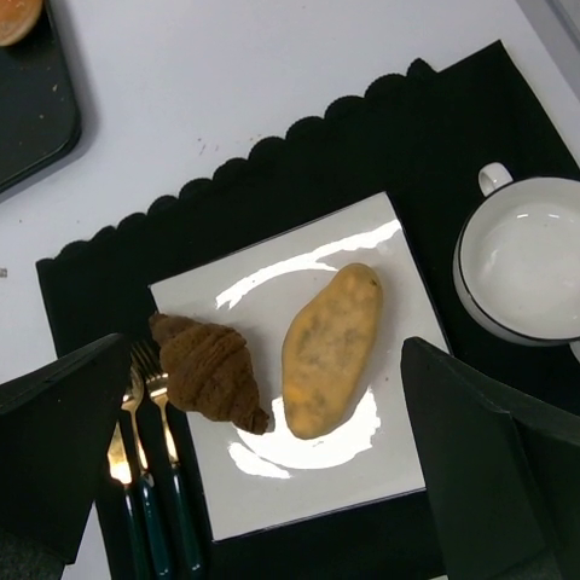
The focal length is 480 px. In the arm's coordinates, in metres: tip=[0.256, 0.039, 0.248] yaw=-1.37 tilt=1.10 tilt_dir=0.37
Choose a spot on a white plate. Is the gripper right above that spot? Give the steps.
White plate: at (266, 480)
Where the gripper would land: (365, 366)
Offset right in the picture ≈ -0.081 m
Offset up in the picture ≈ -0.083 m
Picture right, in the arm's axes = (cos(yaw), sin(yaw)) = (cos(-1.37), sin(-1.37)) = (0.199, -0.980)
Picture up, in the arm's axes = (-sin(yaw), cos(yaw)) = (0.980, 0.199)
Move = offset right × picture right + offset up × picture up = -0.081 × (0.199, -0.980) + (-0.083) × (0.980, 0.199) = (-0.097, 0.063) m
Goal = tip + move = (0.256, 0.039) + (-0.097, 0.063) = (0.159, 0.102) m
Length of the move = √((-0.097)² + 0.063²) = 0.116 m
Lined up (within 0.02 m)? 0.116 ≥ 0.02, so no
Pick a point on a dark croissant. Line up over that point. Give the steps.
Dark croissant: at (204, 357)
Where the gripper would land: (365, 366)
Offset right in the picture ≈ -0.115 m
Offset up in the picture ≈ 0.008 m
Picture right, in the arm's axes = (cos(yaw), sin(yaw)) = (cos(-1.37), sin(-1.37)) = (0.199, -0.980)
Picture up, in the arm's axes = (-sin(yaw), cos(yaw)) = (0.980, 0.199)
Move = offset right × picture right + offset up × picture up = -0.115 × (0.199, -0.980) + 0.008 × (0.980, 0.199) = (-0.015, 0.114) m
Goal = tip + move = (0.256, 0.039) + (-0.015, 0.114) = (0.241, 0.153) m
Length of the move = √((-0.015)² + 0.114²) = 0.115 m
Lined up before moving (within 0.02 m)? 0.115 ≥ 0.02, so no
